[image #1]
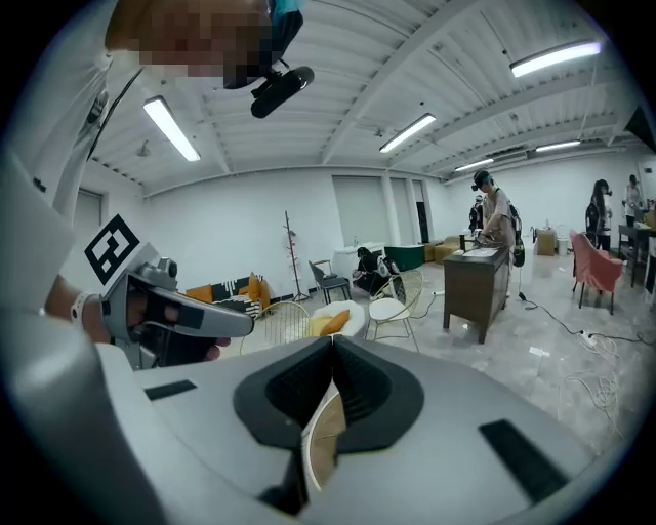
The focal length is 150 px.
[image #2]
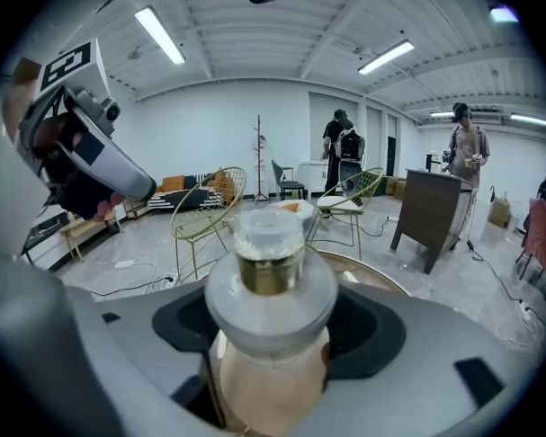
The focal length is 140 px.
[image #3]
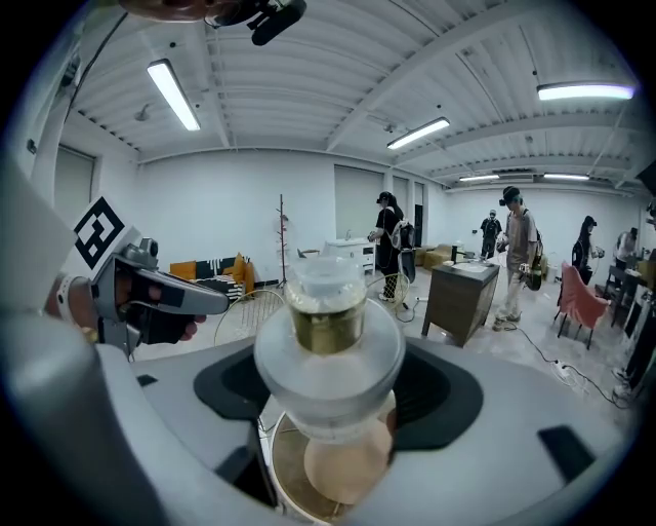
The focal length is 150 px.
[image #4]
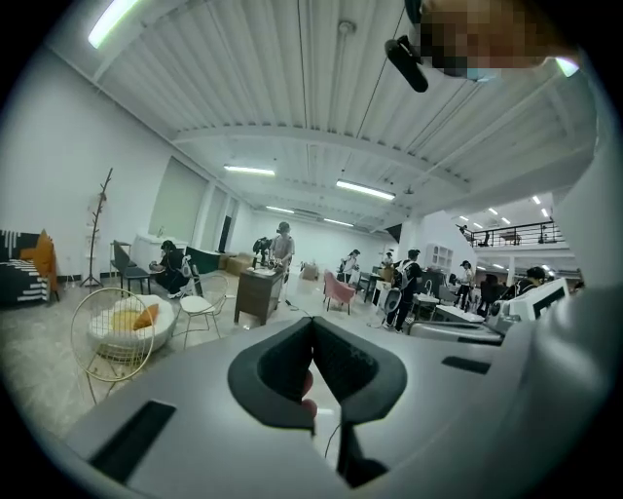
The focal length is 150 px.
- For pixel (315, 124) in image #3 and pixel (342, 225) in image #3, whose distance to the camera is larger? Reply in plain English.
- The farther one is pixel (342, 225) in image #3.
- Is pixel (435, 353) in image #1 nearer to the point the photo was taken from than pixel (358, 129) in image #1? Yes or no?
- Yes.
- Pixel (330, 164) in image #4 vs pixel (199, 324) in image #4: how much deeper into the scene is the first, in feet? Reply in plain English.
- Around 3.5 feet, I think.
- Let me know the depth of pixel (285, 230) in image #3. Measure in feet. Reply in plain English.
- That's 9.9 feet.
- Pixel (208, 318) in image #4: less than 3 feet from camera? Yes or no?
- No.
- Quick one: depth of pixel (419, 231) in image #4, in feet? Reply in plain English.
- It's roughly 10.9 feet from the lens.
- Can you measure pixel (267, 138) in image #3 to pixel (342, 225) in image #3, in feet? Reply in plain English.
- Roughly 7.9 feet in a straight line.
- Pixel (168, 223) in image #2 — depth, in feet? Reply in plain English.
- Pixel (168, 223) in image #2 sits about 6.2 feet away.
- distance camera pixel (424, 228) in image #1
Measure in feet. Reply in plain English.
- It's 14.6 feet away.
